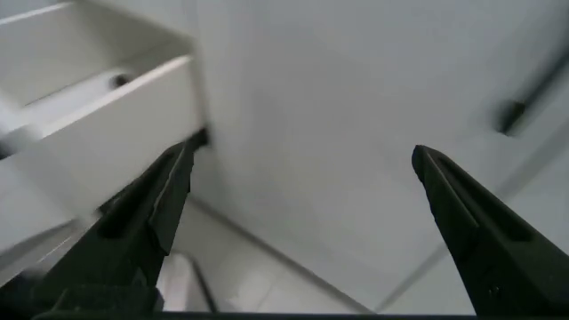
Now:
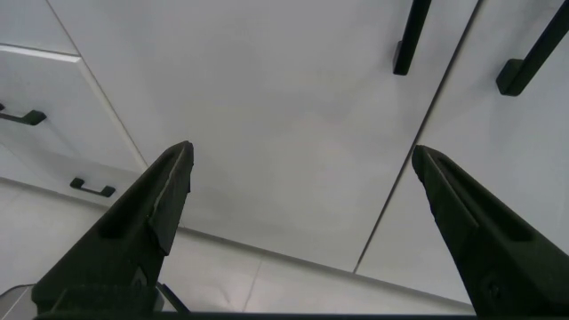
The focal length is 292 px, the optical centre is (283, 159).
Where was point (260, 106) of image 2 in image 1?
[338, 124]
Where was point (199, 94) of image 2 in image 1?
[283, 99]
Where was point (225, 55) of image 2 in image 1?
[321, 70]
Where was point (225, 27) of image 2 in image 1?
[331, 44]
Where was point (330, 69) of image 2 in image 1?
[422, 108]
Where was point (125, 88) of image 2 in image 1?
[216, 77]
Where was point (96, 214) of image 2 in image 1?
hidden
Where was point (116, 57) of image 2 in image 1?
[218, 48]
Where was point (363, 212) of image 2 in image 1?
[408, 255]
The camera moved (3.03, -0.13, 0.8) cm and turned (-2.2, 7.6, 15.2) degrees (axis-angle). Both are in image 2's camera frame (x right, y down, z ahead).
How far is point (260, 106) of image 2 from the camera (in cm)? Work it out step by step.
Match in image 1: (338, 124)
Lens distortion: small
With the camera's turn undone = (338, 124) rotated by (2.2, -7.6, -15.2) degrees = (287, 105)
Disparity in x = 287 − 260 = 27 px
Pixels from centre = 287 − 283 = 4 px
Depth = (focal length × move right − pixels from centre × move ahead) ÷ disparity = (292 × 3.03 − 4 × 0.8) ÷ 27 = (884.76 − 3.2) ÷ 27 = 881.56 ÷ 27 = 32.7 cm
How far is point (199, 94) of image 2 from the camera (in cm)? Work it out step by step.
Match in image 1: (283, 99)
Lens distortion: small
With the camera's turn undone = (283, 99) rotated by (2.2, -7.6, -15.2) degrees = (227, 94)
Disparity in x = 227 − 199 = 28 px
Pixels from centre = 227 − 283 = -56 px
Depth = (focal length × move right − pixels from centre × move ahead) ÷ disparity = (292 × 3.03 − (-56) × 0.8) ÷ 28 = (884.76 − (-44.8)) ÷ 28 = 929.56 ÷ 28 = 33.2 cm
